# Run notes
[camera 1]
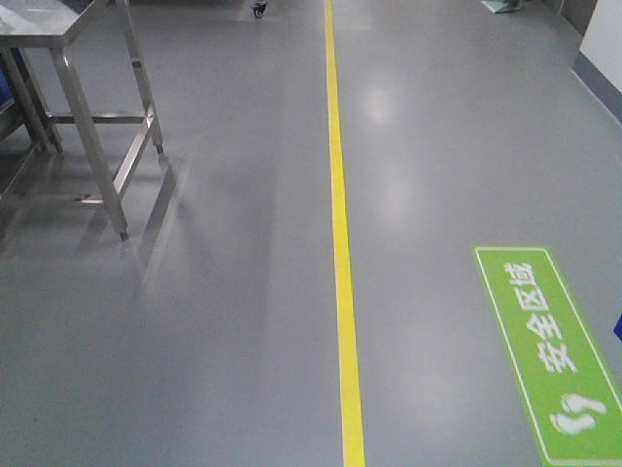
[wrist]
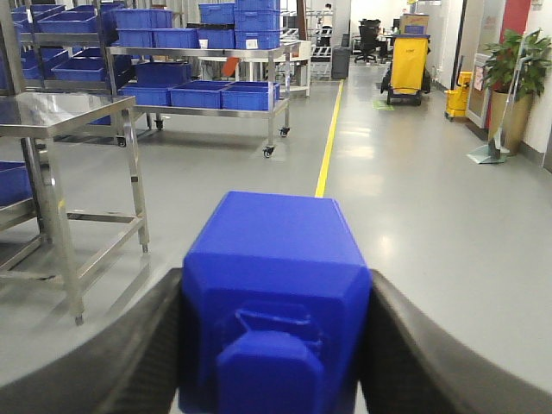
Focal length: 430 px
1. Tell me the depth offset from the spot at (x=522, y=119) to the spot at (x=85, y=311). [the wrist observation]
approx. -6.3 feet
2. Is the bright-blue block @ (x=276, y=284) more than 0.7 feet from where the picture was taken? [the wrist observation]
no
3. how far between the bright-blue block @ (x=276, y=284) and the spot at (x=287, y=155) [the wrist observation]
approx. 12.0 feet
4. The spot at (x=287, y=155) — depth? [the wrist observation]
approx. 12.3 feet
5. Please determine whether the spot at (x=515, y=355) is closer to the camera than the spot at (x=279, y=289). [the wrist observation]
no
